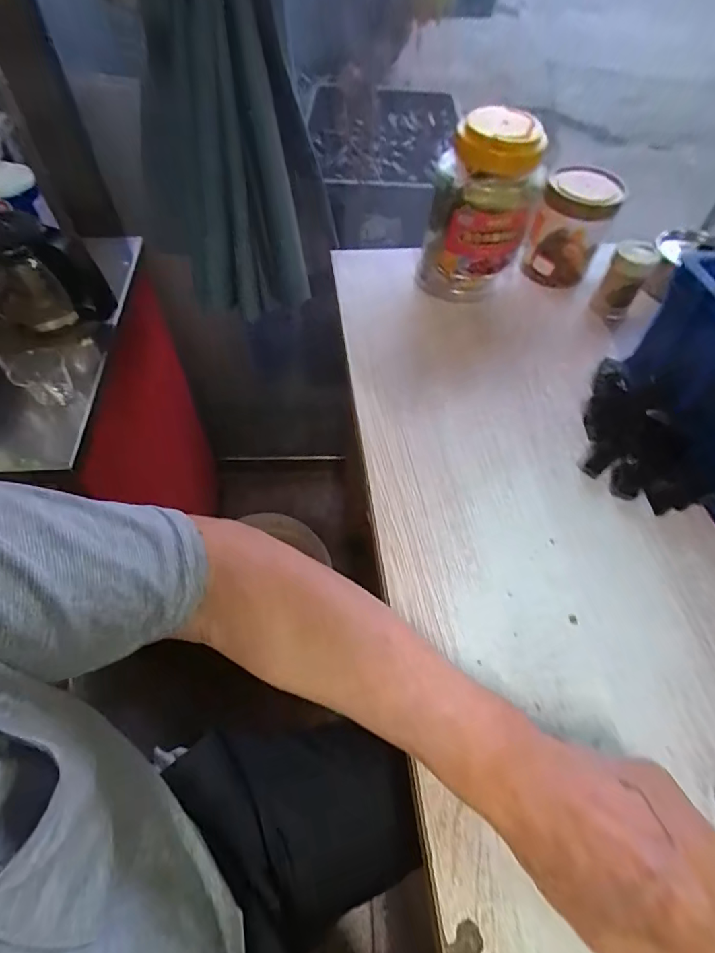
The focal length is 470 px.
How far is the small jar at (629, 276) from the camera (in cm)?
54.9
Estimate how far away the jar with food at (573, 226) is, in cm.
55.0
